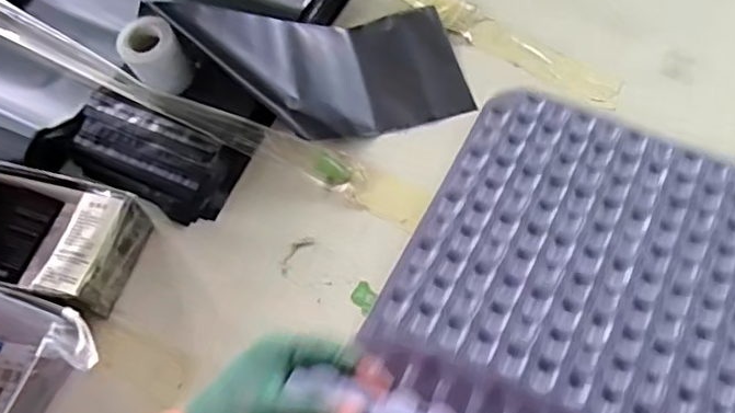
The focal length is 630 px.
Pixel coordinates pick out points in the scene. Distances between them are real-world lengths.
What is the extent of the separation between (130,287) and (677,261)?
19.29 inches

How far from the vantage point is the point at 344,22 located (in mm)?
693

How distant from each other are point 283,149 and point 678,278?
1.273ft

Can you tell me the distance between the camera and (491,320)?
0.538 meters

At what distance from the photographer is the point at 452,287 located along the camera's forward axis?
1.821 ft

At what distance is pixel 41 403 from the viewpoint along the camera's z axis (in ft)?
1.678

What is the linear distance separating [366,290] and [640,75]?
36.5cm

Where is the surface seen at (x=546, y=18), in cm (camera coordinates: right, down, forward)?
(19.8, -20.9, 68.4)

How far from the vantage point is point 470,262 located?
564mm

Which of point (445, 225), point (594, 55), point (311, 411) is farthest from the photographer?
point (594, 55)

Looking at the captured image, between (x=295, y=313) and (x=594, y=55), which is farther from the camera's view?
(x=594, y=55)

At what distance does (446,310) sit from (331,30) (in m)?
0.327

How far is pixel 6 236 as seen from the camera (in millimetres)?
587

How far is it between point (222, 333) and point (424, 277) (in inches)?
7.14

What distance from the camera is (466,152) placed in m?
0.615

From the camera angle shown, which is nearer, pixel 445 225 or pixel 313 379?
pixel 313 379

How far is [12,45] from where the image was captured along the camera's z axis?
2.271 ft

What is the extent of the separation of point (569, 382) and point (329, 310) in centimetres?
21.2

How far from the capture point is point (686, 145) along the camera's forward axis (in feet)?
1.981

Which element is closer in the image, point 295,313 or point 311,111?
point 295,313

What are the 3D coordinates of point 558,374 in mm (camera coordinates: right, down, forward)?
(158, 138, 514)

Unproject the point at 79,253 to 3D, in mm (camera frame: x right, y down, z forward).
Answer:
(-238, 39, 543)

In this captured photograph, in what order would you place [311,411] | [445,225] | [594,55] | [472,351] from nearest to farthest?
[311,411] → [472,351] → [445,225] → [594,55]
